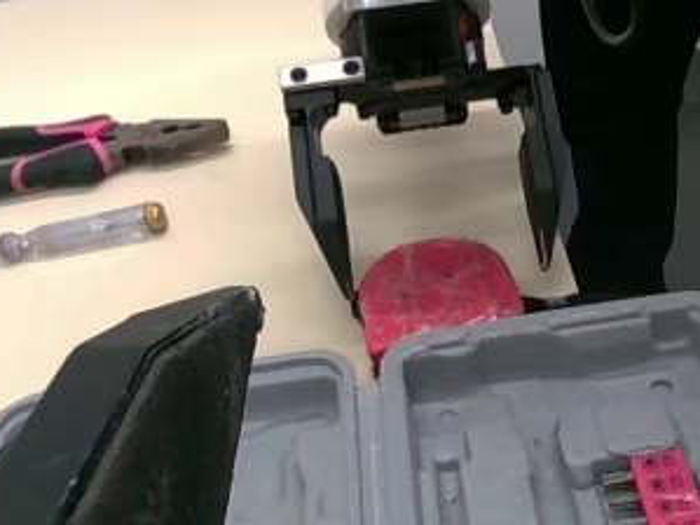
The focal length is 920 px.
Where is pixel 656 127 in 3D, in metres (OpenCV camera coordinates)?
(0.294, -0.129, 0.848)

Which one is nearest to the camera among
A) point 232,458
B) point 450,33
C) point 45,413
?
point 45,413

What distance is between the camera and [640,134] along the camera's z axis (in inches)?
33.42

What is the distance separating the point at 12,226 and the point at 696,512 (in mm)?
334

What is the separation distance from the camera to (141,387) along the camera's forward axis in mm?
74

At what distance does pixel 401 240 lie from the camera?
15.38 inches

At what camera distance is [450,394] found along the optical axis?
30.4 cm

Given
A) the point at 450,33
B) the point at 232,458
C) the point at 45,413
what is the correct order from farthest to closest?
the point at 450,33 > the point at 232,458 > the point at 45,413

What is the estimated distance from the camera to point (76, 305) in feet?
1.291

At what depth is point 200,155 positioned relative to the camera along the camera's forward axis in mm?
472

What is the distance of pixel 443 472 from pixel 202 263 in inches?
6.59

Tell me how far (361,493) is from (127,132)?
0.265 metres

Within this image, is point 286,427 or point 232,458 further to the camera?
point 286,427

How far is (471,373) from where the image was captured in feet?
1.005

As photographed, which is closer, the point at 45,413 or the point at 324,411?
the point at 45,413

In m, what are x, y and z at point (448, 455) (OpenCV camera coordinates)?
(0.030, 0.058, 0.277)

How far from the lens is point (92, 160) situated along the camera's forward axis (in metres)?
0.462

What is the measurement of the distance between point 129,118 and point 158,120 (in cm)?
4.2

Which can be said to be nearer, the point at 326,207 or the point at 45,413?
the point at 45,413

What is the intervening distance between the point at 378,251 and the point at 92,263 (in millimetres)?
124

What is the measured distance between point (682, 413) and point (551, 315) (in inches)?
2.12

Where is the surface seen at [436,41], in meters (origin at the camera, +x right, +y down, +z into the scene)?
(0.032, -0.080, 0.330)

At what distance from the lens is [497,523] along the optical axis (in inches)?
9.95
